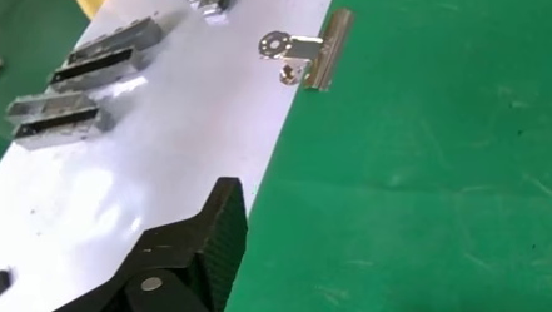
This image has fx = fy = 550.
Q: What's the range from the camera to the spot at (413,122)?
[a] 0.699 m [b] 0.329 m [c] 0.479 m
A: [b] 0.329 m
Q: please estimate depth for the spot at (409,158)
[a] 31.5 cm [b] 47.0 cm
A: [a] 31.5 cm
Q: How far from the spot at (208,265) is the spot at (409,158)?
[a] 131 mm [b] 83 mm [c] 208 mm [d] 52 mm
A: [c] 208 mm
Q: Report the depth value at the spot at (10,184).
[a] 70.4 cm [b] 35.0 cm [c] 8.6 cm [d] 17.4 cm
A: [a] 70.4 cm
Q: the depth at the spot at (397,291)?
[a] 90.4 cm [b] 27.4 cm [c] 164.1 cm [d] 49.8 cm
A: [b] 27.4 cm
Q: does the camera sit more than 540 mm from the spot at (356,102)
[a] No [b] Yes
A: [a] No
